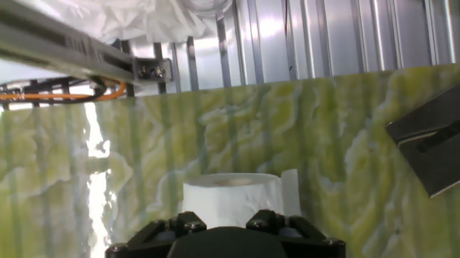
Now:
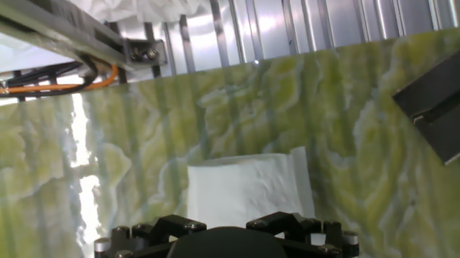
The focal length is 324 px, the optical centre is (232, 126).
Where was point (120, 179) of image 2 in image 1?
[122, 186]
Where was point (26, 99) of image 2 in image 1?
[40, 105]
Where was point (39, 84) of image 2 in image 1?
[53, 92]
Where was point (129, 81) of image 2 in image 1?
[136, 95]
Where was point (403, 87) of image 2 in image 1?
[396, 119]
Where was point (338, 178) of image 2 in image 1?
[327, 202]
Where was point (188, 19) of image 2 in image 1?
[195, 40]
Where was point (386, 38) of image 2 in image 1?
[384, 70]
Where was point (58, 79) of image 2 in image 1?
[71, 88]
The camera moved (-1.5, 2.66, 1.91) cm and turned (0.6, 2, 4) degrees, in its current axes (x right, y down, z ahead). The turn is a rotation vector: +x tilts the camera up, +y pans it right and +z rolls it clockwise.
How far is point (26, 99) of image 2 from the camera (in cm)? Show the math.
Match in image 1: (40, 105)
Lens distortion: small
Without the rotation = (40, 105) rotated by (-0.6, -2, -4) degrees = (24, 122)
Disparity in y = 122 - 99 = 23 px
Pixels from centre = 122 - 126 = -4 px
Depth = (focal length × move down - pixels from centre × move ahead) / disparity = (324 × 2.66 - (-4) × 1.91) / 23 = (861.84 - (-7.64)) / 23 = 869.48 / 23 = 37.8 cm
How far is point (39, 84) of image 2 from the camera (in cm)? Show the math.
Match in image 1: (53, 92)
Lens distortion: small
Without the rotation = (53, 92) rotated by (-0.6, -2, -4) degrees = (36, 108)
Disparity in y = 108 - 84 = 24 px
Pixels from centre = 108 - 126 = -18 px
Depth = (focal length × move down - pixels from centre × move ahead) / disparity = (324 × 2.66 - (-18) × 1.91) / 24 = (861.84 - (-34.38)) / 24 = 896.22 / 24 = 37.3 cm
